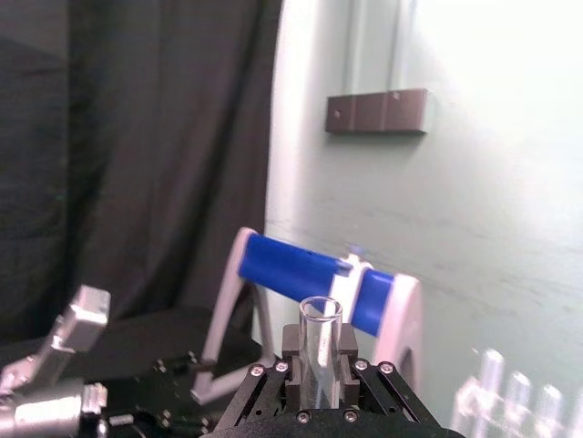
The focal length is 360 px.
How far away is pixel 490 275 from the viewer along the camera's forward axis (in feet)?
2.278

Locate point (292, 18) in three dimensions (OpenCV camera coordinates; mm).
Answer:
(6, -518, 920)

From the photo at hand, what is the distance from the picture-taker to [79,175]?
742 millimetres

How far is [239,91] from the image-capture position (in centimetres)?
88.7

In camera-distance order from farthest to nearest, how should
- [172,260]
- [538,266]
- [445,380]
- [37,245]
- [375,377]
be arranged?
[172,260], [445,380], [37,245], [538,266], [375,377]

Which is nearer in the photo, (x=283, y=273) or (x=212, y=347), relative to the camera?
(x=283, y=273)

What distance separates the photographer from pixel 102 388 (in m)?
0.391

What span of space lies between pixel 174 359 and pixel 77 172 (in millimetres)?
491

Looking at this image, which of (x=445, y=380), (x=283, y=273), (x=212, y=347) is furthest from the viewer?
(x=445, y=380)

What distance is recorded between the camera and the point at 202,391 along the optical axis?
0.572m

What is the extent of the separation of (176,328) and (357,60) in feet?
2.500

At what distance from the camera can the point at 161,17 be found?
759mm

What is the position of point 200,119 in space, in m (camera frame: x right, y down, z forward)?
(-0.212, -0.235, 0.844)

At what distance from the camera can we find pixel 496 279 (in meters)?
0.688

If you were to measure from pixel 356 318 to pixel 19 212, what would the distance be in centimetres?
66.3

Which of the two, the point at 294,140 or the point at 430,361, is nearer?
the point at 430,361

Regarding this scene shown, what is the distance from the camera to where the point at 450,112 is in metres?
0.722

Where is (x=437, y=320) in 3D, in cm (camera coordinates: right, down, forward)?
(32.3, 22.2, 78.4)

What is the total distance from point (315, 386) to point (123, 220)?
783 mm

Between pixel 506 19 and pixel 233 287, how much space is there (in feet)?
2.203

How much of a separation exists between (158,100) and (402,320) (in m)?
0.695

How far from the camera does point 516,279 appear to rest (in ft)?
2.172

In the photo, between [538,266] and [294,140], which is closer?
[538,266]
